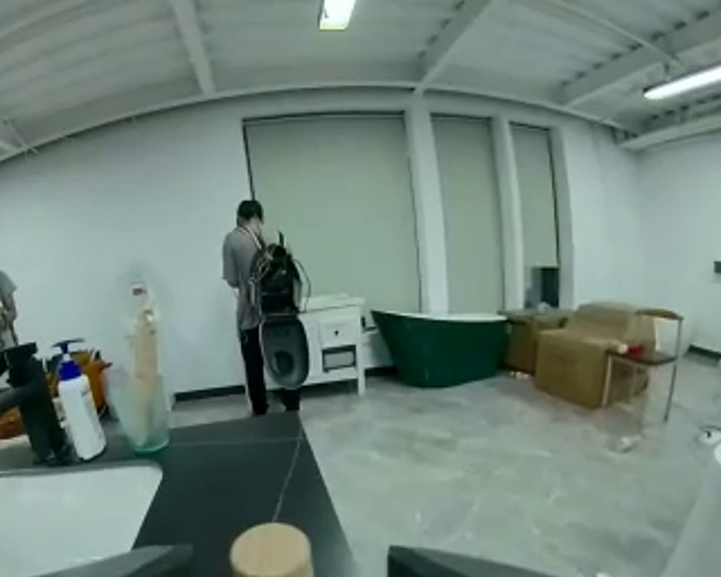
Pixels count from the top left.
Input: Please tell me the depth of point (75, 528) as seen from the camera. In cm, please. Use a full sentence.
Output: From the lens, point (75, 528) is about 22.8cm away.
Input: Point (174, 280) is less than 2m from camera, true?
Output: no
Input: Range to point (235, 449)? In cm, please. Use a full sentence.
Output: Along the camera's viewing axis, point (235, 449) is 36.3cm out.
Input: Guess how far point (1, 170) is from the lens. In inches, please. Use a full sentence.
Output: The z-distance from the camera to point (1, 170) is 84.0in.
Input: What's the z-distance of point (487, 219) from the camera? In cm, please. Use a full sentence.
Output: Looking through the camera, point (487, 219) is about 339.4cm away.
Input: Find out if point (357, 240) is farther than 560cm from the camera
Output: no
